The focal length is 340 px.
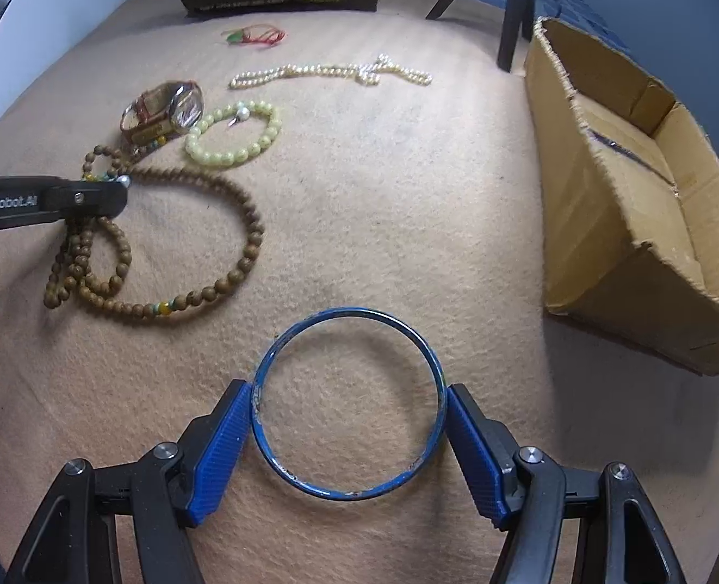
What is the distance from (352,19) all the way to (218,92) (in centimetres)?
17.3

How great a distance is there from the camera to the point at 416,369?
126 mm

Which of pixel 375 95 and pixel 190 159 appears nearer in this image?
pixel 190 159

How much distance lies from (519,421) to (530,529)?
7.8 centimetres

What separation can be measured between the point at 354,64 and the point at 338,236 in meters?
0.16

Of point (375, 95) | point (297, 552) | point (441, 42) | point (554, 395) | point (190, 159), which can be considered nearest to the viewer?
point (297, 552)

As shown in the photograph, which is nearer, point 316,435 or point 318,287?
point 316,435

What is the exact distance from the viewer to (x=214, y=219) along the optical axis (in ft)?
0.49

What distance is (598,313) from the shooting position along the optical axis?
0.374 ft

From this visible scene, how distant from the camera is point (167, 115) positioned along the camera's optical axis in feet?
0.52

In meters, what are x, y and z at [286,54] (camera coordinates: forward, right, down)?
(0.217, -0.057, -0.194)

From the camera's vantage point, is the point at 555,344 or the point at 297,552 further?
the point at 555,344

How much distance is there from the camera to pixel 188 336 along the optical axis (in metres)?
0.13

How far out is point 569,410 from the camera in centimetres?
12.0

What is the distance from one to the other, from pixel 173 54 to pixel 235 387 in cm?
32.5

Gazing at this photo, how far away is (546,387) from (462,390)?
48mm

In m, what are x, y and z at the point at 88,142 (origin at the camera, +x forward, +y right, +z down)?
(0.177, -0.209, -0.119)

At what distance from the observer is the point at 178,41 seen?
0.24m

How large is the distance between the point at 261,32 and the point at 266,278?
27.0 centimetres

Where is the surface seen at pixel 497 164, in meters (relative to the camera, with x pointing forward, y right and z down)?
(0.172, 0.080, -0.074)

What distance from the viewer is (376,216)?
0.499 ft

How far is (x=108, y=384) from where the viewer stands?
114mm

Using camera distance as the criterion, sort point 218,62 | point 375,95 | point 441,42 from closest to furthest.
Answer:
point 375,95 < point 218,62 < point 441,42
